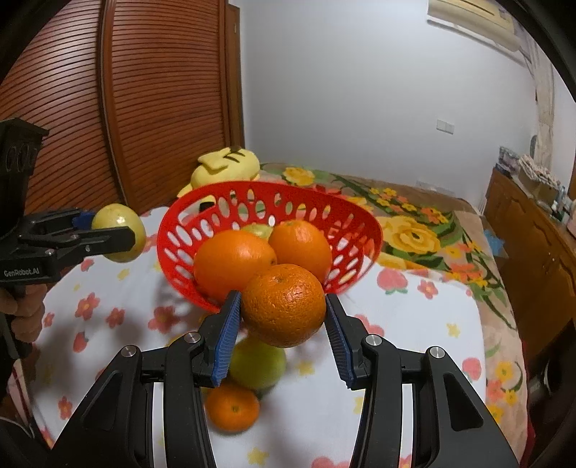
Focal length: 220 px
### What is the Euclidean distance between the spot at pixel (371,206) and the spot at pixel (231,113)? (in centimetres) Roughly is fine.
94 centimetres

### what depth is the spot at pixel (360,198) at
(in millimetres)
1104 millimetres

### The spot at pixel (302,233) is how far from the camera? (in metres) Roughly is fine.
0.24 metres

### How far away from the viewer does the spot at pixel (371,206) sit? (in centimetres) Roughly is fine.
103 centimetres

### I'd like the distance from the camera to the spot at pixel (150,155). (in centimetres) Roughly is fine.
77 centimetres

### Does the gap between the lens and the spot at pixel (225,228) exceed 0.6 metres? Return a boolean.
False

